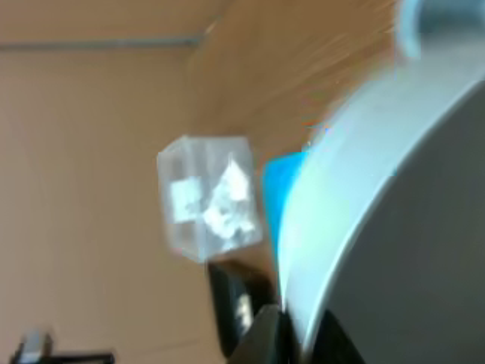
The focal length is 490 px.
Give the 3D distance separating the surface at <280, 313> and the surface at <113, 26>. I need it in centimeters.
84.2 centimetres.

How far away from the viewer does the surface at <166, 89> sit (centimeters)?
105.9 centimetres.

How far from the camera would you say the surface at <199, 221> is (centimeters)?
73.1 centimetres.

